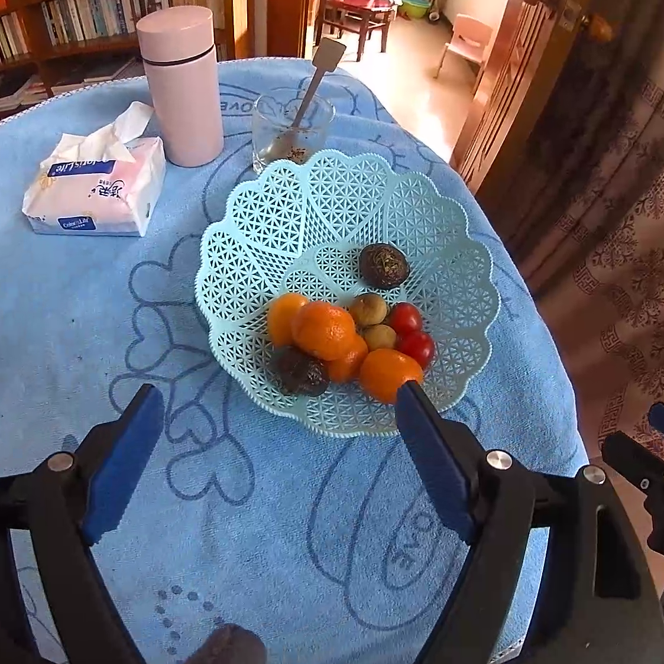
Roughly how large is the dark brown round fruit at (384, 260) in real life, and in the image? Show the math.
Actual size ≈ 3.6 cm
Endpoints: (384, 243), (384, 288)
Apparent size = 288 − 243 = 45 px
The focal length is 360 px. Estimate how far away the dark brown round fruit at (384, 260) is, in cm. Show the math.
Distance from the camera = focal length × actual size ÷ apparent size = 360 × 3.6 ÷ 45 = 28.8 cm
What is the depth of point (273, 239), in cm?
29.1
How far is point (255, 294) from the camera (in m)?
0.28
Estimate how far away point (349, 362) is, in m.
0.23
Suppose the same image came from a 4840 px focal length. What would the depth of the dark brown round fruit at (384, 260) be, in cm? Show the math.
Distance from the camera = focal length × actual size ÷ apparent size = 4840 × 3.6 ÷ 45 = 387.2 cm
